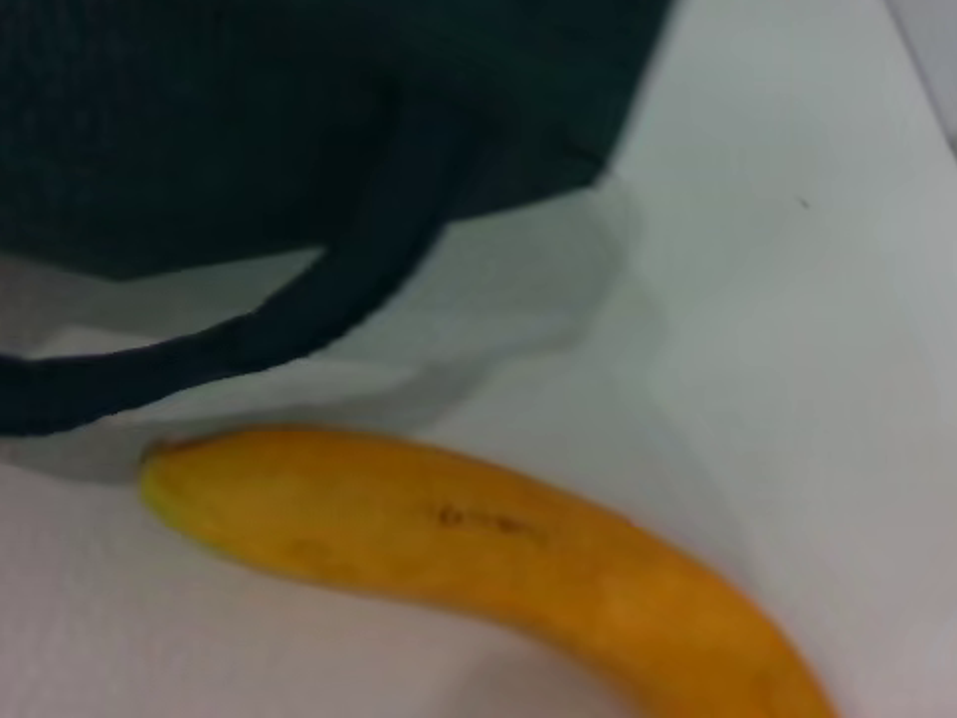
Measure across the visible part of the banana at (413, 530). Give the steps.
True size ≈ 16.1 cm
Opposite edges: (182, 444), (814, 680)
Apparent size = sqrt((814 - 182)^2 + (680 - 444)^2) = 675 px
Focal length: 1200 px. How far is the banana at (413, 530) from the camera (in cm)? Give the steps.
Depth = focal length * true size / apparent size = 1200 * 16.1 / 675 = 28.6 cm
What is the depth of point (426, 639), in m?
0.280
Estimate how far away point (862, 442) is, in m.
0.354
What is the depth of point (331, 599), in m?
0.275
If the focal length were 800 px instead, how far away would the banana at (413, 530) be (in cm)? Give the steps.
Depth = focal length * true size / apparent size = 800 * 16.1 / 675 = 19.1 cm
